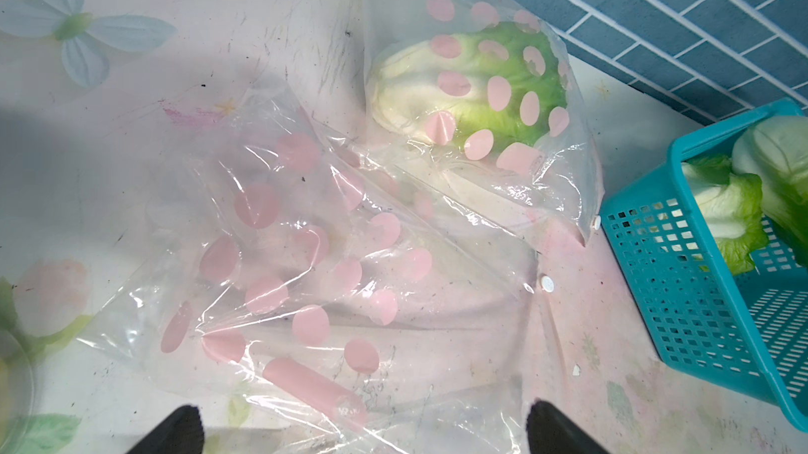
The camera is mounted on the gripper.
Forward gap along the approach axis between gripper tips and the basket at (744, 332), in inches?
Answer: The basket at (744, 332): 6.1 inches.
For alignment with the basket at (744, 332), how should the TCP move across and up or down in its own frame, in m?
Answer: It's 0.331 metres to the right and 0.124 metres down.
